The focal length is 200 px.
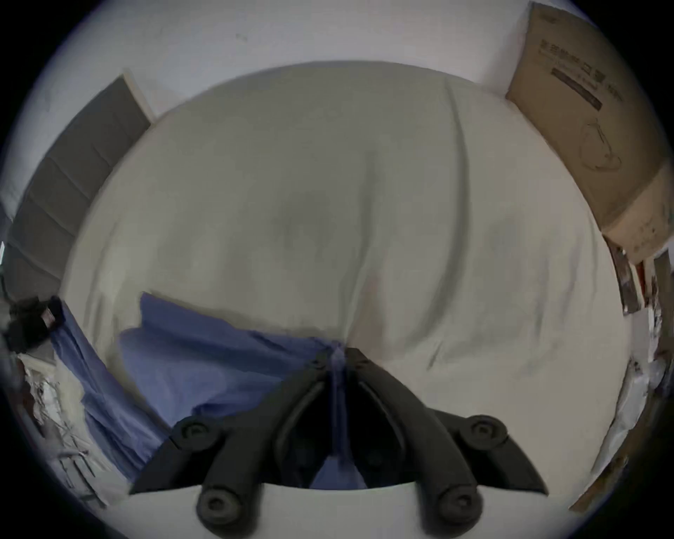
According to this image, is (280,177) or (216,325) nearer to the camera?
(216,325)

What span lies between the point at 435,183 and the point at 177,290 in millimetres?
269

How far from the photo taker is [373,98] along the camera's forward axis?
0.245 meters

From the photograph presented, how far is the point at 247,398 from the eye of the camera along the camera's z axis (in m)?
0.124

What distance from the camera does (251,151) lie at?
20.8 centimetres

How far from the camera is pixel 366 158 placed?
7.24 inches

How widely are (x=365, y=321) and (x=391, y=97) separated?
354mm

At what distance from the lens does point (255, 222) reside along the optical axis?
0.166 metres

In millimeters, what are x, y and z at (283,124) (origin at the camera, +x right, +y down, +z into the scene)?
(-76, -206, 226)

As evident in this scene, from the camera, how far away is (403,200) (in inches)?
6.34

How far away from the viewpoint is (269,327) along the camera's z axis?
133mm

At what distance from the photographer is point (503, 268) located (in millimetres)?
132

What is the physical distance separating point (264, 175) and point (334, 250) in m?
0.119

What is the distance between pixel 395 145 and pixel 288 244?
6.45 inches

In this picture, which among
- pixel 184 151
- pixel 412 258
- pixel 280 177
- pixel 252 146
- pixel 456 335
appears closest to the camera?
pixel 456 335

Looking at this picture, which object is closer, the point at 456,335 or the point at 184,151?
the point at 456,335

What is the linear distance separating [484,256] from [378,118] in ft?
0.723

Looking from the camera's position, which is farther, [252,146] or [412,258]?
[252,146]

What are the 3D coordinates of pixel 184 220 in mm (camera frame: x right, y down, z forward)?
(-173, -57, 180)

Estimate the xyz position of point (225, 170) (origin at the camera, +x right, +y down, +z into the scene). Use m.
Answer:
(-0.136, -0.121, 0.200)

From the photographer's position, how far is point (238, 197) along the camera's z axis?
0.590ft

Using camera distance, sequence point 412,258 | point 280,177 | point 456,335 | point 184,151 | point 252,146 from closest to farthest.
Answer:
point 456,335 → point 412,258 → point 280,177 → point 252,146 → point 184,151

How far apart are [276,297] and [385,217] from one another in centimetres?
10.6
